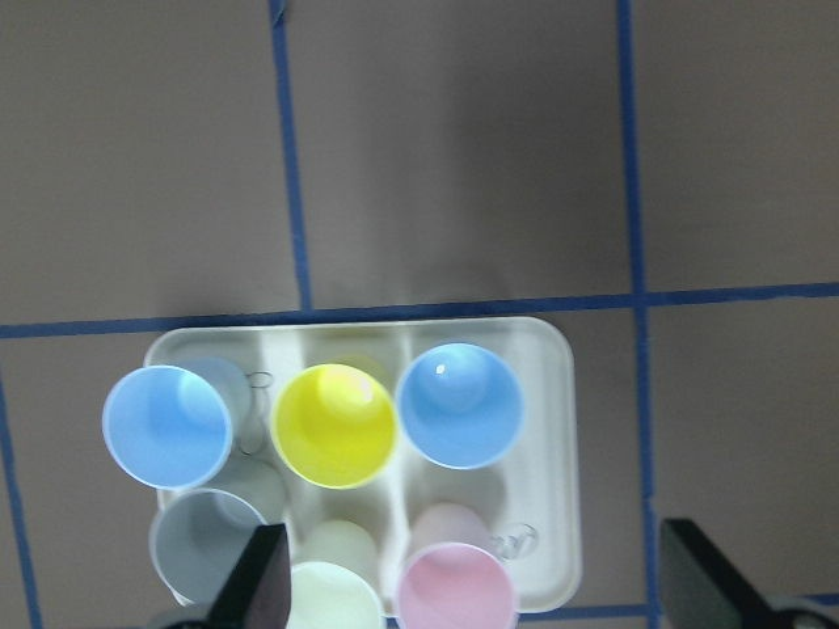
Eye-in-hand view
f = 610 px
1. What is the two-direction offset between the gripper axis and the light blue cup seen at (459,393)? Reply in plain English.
It's 1.1 cm to the right and 2.7 cm down.
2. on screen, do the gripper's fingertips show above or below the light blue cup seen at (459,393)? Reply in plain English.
In the shot, the gripper's fingertips are below the light blue cup seen at (459,393).
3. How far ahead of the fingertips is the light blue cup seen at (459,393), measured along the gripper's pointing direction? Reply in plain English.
Roughly 26.5 cm ahead of the tips.
